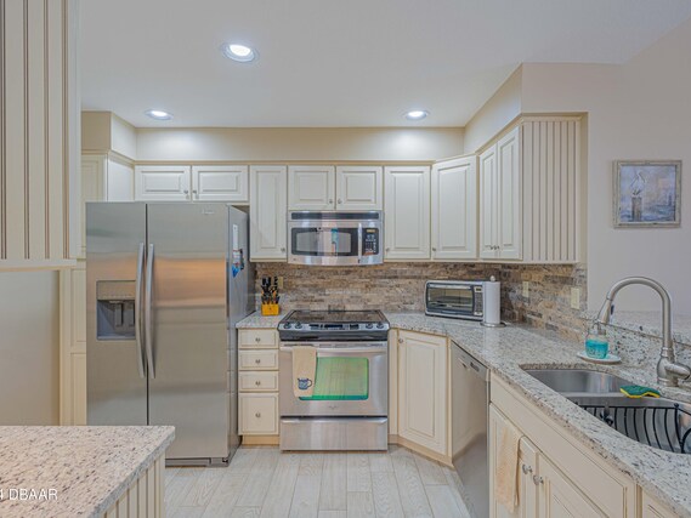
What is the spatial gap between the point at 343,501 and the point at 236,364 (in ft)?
3.79

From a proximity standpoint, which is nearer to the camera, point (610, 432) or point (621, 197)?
point (610, 432)

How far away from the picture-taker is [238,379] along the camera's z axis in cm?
264

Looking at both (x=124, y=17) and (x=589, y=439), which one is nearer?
(x=589, y=439)

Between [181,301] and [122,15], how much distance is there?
1614mm

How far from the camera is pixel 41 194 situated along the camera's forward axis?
78cm

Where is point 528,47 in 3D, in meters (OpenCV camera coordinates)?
(0.97, -1.12, 1.87)

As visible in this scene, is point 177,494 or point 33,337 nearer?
point 177,494

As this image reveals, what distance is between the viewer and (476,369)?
6.14 feet

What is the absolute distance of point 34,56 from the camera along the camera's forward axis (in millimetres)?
768

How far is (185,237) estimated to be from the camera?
7.96 ft

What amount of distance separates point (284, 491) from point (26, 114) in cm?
226

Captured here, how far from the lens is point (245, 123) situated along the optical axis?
9.69ft

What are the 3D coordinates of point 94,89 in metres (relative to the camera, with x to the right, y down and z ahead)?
(-1.66, -1.12, 2.36)

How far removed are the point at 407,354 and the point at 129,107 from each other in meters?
2.75

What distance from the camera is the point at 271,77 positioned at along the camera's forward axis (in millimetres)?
2188

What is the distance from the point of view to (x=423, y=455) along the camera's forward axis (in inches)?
100

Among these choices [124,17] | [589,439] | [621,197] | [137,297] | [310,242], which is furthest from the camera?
[310,242]

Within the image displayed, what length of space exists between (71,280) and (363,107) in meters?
2.56

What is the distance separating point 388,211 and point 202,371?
1.89 m

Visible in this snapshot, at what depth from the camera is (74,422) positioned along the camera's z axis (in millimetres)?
2740

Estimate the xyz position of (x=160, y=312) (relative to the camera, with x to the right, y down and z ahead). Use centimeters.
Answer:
(-125, 36, 241)

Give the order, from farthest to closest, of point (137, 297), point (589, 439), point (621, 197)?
point (137, 297), point (621, 197), point (589, 439)
